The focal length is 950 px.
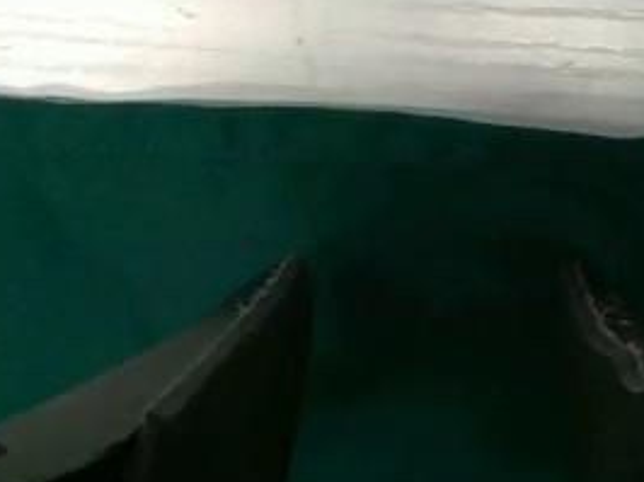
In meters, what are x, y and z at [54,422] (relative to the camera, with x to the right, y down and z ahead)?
(-0.023, 0.015, 0.087)

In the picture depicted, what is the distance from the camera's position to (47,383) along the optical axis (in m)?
0.191

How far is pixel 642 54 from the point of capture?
0.137m

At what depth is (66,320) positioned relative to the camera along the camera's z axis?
18.6cm

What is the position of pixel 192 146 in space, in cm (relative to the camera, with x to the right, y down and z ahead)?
(-2.2, -1.6, 16.7)

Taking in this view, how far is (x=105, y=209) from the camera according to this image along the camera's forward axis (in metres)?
0.177

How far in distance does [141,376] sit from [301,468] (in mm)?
81

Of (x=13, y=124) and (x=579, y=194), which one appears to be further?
(x=13, y=124)

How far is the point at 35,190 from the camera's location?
0.181 metres

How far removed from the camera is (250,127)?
162 millimetres

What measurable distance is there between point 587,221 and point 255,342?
0.057m

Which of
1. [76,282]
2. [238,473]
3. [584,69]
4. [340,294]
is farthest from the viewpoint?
[76,282]

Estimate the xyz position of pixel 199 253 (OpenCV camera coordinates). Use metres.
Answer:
(-0.021, 0.002, 0.171)

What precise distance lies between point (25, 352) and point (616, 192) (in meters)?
0.115

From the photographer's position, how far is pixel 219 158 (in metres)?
0.166

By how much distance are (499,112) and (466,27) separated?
0.048ft

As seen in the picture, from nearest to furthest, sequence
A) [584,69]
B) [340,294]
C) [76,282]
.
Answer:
1. [584,69]
2. [340,294]
3. [76,282]

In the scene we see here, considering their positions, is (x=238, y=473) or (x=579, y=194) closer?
(x=238, y=473)

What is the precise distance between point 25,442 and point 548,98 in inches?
3.66

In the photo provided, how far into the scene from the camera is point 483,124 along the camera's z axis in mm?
146

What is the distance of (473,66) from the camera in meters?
0.147

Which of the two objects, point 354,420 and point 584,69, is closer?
point 584,69

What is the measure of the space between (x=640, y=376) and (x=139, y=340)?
110 millimetres
